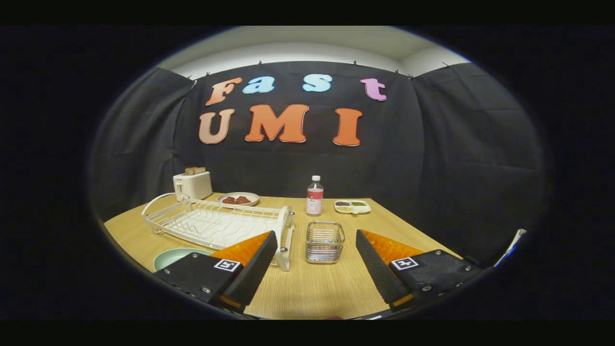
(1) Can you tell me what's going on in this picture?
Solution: A gripper with two orange fingers reaches over a wooden table holding a dish rack, a toaster, a bottle and a few other items, in front of a black curtain with colourful letters on it.
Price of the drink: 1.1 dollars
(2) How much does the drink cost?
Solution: 1.1 dollars
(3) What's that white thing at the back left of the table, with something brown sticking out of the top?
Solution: It's a toaster, with what looks like bread in it.
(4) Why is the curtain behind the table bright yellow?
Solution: It isn't yellow; the curtain is black.
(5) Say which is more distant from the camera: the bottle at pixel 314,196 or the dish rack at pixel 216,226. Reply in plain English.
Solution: The bottle is more distant.
